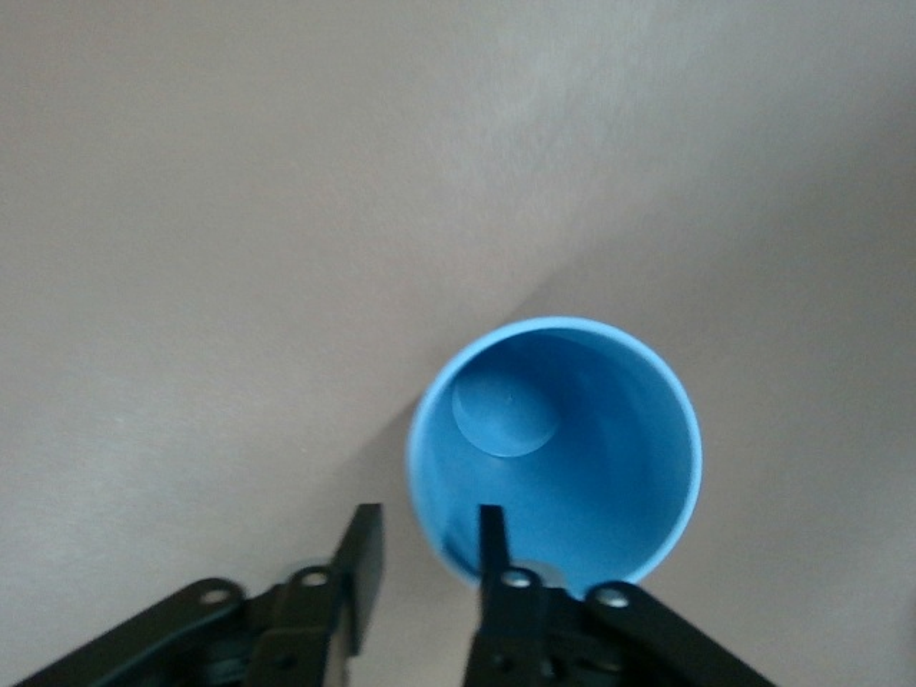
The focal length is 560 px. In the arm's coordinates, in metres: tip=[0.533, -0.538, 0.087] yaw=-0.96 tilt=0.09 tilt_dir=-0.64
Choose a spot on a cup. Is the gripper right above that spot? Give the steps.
Cup: at (558, 422)
Where the gripper would land: (424, 476)
Error right in the image ≈ 0.060 m
Error up in the image ≈ 0.024 m
Image right, in the arm's axes = (cos(yaw), sin(yaw)) = (cos(-0.96), sin(-0.96)) = (0.574, -0.819)
Image up, in the arm's axes = (-sin(yaw), cos(yaw)) = (0.819, 0.574)
Move = error right · image right + error up · image up = 0.060 · (0.574, -0.819) + 0.024 · (0.819, 0.574) = (0.054, -0.035) m
Target = tip + move = (0.533, -0.538) + (0.054, -0.035) = (0.587, -0.573) m
Distance to move = √(0.054² + (-0.035)²) = 0.064 m
Lined up (within 0.02 m)? 0.064 ≥ 0.02, so no
